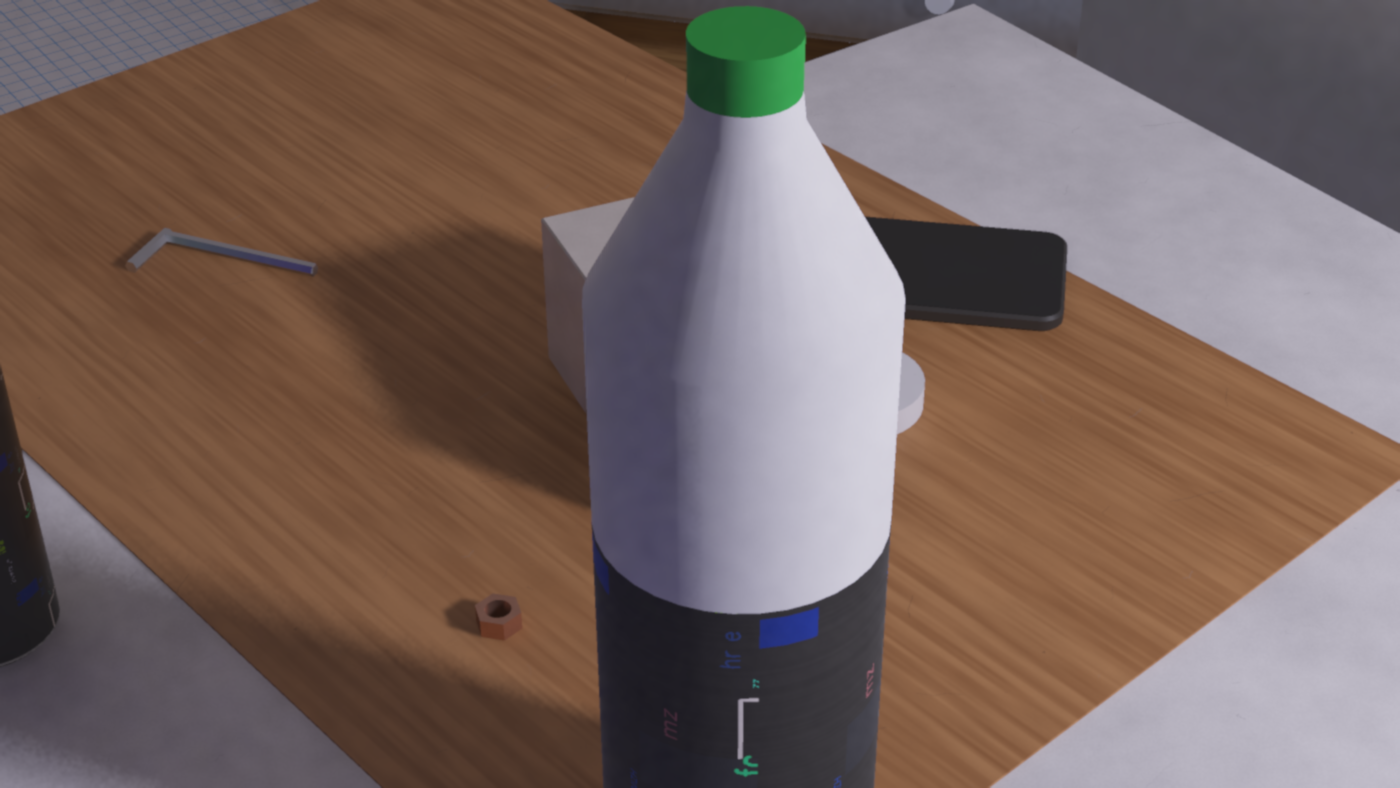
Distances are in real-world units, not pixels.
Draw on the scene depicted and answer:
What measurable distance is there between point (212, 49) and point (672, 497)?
0.72m

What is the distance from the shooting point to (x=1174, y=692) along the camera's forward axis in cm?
78.7

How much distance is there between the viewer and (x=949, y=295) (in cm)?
98.2

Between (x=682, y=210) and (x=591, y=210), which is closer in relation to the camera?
(x=682, y=210)

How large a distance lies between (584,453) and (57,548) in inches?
8.56

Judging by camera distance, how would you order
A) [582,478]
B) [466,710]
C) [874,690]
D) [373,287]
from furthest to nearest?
[373,287], [582,478], [466,710], [874,690]

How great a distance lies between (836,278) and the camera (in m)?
0.55

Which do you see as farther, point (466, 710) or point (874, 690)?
point (466, 710)

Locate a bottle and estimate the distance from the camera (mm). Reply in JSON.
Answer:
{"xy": [741, 440], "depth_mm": 555}

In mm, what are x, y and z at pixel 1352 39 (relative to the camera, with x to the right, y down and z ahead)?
(355, -193, 1157)

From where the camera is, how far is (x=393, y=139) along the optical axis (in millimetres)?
1118

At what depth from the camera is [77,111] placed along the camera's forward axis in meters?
1.14

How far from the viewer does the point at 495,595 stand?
0.82 metres

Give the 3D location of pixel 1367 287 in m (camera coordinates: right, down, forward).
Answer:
(0.315, -0.050, 1.004)

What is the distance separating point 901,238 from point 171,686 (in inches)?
16.38

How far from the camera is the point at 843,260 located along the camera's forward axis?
21.72 inches

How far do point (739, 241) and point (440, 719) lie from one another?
302 millimetres

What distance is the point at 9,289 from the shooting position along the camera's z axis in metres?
1.00
